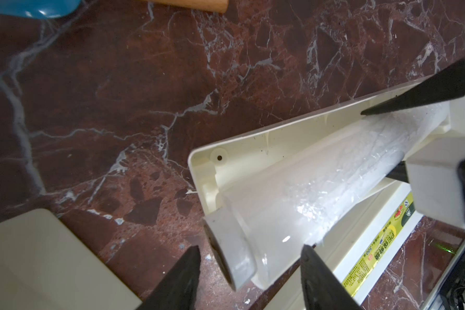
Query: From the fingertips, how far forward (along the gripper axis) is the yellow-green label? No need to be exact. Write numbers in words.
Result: three inches
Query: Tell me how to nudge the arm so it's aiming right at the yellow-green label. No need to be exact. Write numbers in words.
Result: six inches to the right, then five inches down
